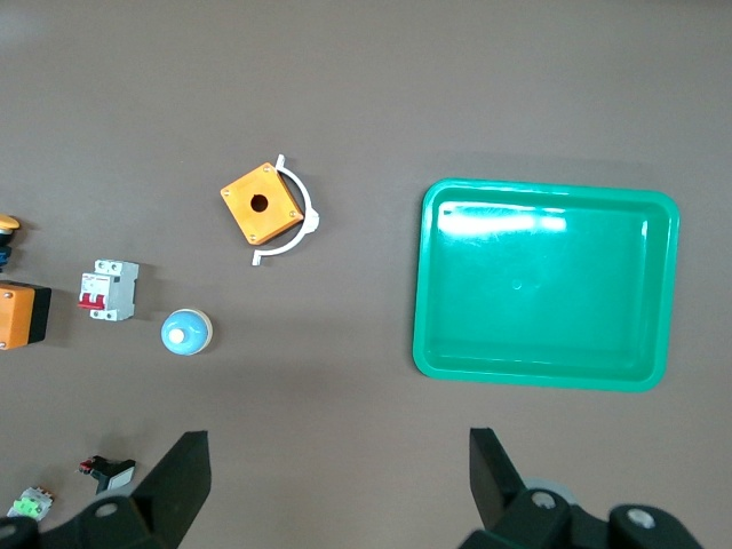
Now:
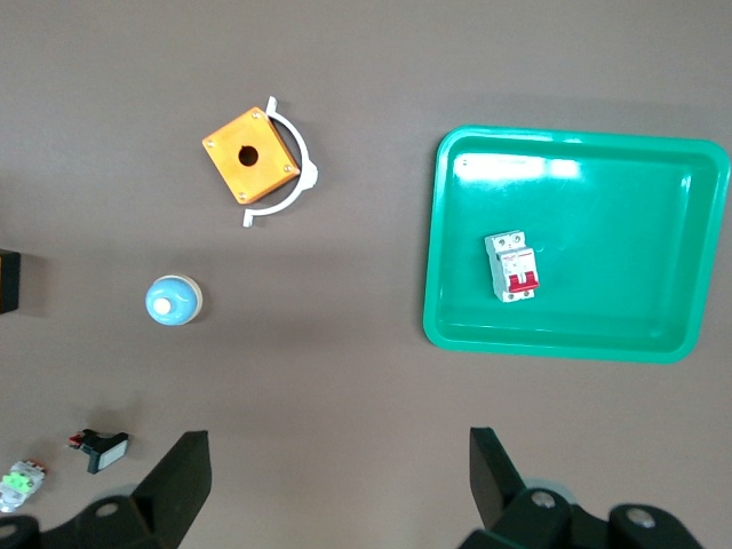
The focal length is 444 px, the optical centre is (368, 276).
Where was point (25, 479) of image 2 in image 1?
[34, 505]
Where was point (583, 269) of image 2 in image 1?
[558, 305]
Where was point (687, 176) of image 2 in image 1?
[644, 222]
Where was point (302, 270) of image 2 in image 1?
[304, 305]
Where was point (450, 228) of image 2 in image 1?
[436, 267]
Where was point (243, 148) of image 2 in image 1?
[254, 196]
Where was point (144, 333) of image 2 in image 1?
[157, 363]
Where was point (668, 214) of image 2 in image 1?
[630, 255]
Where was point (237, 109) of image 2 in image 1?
[251, 164]
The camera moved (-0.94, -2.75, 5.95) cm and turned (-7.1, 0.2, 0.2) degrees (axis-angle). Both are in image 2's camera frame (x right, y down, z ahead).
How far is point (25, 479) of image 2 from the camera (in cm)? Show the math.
Same point in image 1: (34, 505)
Lens distortion: small
Without the rotation = (34, 505) rotated by (7.1, -0.2, -0.2) degrees = (50, 441)
Shift in y = 441 - 479 = -38 px
Pixels from centre = 441 - 276 = 165 px
Depth = (focal length × move down - pixels from centre × move ahead) / shift = (444 × (-2.75) - 165 × 5.95) / (-38) = (-1221 - 981.75) / (-38) = -2202.75 / (-38) = 58.0 cm
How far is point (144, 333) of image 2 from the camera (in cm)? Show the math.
Same point in image 1: (157, 363)
Lens distortion: small
Without the rotation = (157, 363) rotated by (7.1, -0.2, -0.2) degrees = (159, 308)
Shift in y = 308 - 333 = -25 px
Pixels from centre = 308 - 276 = 32 px
Depth = (focal length × move down - pixels from centre × move ahead) / shift = (444 × (-2.75) - 32 × 5.95) / (-25) = (-1221 - 190.4) / (-25) = -1411.4 / (-25) = 56.5 cm
